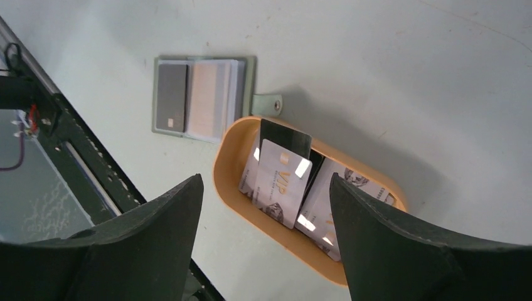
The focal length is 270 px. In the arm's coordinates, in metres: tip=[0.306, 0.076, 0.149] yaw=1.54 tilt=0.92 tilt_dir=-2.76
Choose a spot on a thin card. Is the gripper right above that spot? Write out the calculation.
Thin card: pixel (283, 172)
Spot straight below the gripper: (325, 160)
Offset right in the image ≈ -0.038 m
Offset up in the image ≈ -0.012 m
Image right, in the arm's axes = (cos(yaw), sin(yaw)) = (cos(1.54), sin(1.54)) = (0.031, 1.000)
Image up, in the arm's axes = (-sin(yaw), cos(yaw)) = (-1.000, 0.031)
Move = offset right · image right + offset up · image up = -0.038 · (0.031, 1.000) + (-0.012) · (-1.000, 0.031) = (0.011, -0.038) m
Target = tip + move = (0.306, 0.076) + (0.011, -0.038) = (0.317, 0.038) m
Distance to move = √(0.011² + (-0.038)²) = 0.040 m
Lined up (within 0.02 m)? 0.040 ≥ 0.02, so no
